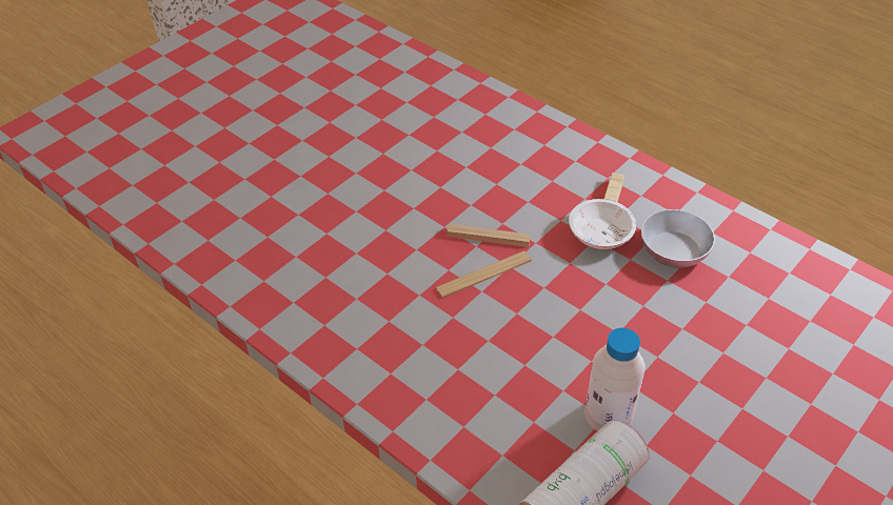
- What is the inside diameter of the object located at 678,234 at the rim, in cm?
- 8 cm.
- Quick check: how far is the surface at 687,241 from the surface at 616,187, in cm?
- 11 cm.
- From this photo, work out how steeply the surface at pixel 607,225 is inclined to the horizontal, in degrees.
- 1 degree.
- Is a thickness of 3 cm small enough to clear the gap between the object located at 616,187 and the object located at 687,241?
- Yes.
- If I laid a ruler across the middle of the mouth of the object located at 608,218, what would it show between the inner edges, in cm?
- 7 cm.
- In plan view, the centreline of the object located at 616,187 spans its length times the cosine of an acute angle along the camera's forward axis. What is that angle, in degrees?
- 19 degrees.
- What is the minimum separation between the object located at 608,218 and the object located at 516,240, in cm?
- 5 cm.
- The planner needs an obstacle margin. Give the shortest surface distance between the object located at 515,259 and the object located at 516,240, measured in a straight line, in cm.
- 1 cm.
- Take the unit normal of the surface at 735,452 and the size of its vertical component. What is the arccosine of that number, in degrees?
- 0 degrees.
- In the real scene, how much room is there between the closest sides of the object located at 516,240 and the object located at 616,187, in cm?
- 11 cm.
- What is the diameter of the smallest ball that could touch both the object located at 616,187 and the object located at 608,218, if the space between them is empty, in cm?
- 1 cm.
